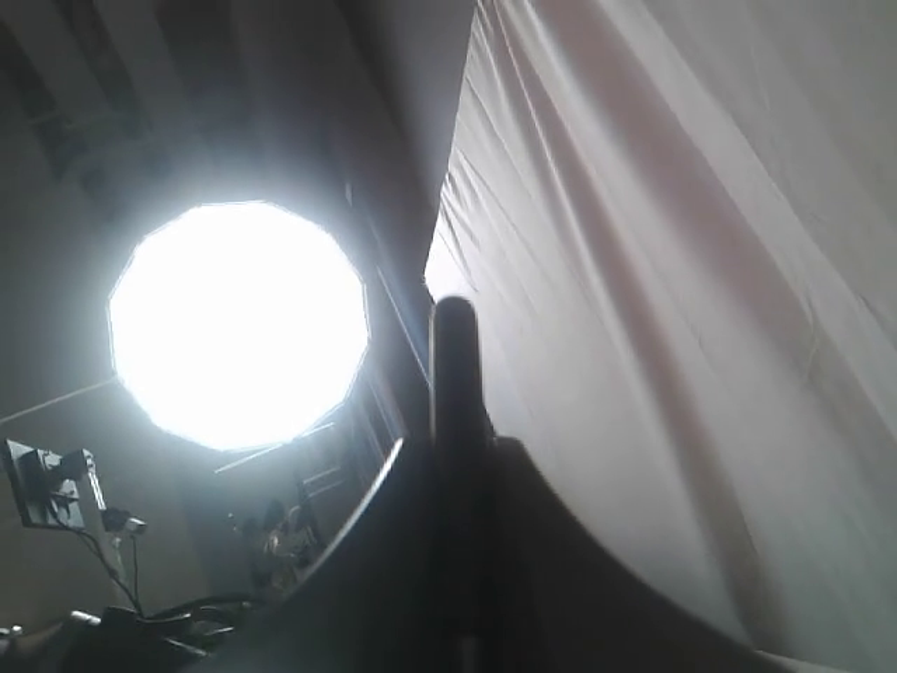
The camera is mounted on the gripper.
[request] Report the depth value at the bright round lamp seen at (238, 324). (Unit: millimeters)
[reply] approx. 2534 millimeters
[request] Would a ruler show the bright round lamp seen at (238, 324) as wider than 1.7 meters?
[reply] no
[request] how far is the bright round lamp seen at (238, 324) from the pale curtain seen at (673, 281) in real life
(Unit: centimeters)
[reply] approx. 199.4 centimeters
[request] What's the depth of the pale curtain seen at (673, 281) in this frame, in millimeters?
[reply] approx. 833 millimeters
